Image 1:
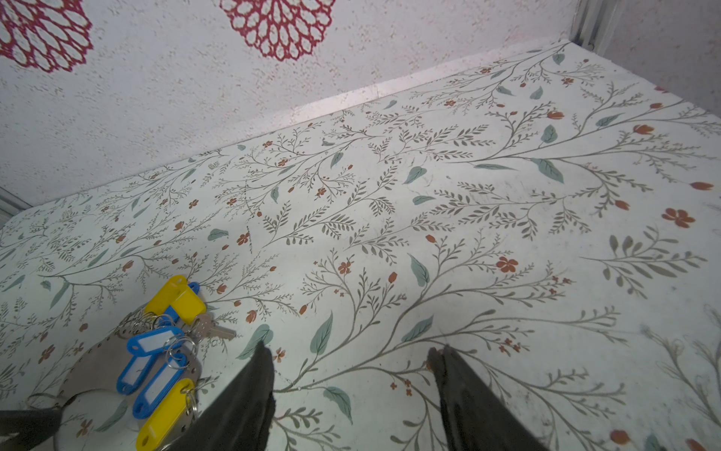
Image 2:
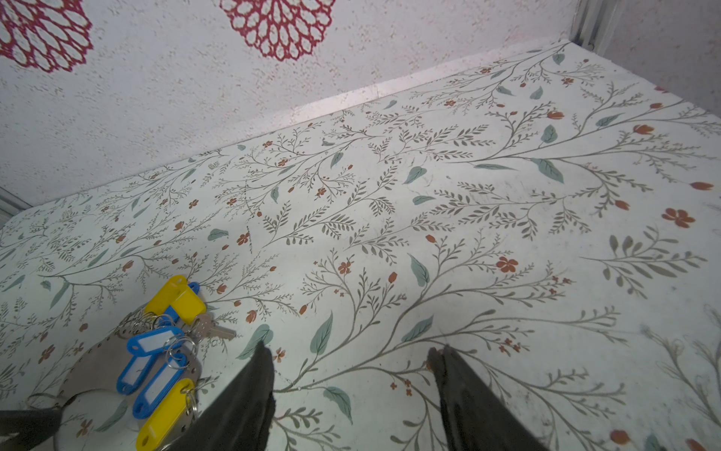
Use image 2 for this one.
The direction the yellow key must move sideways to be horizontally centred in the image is right.
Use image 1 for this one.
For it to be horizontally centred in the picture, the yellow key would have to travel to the right.
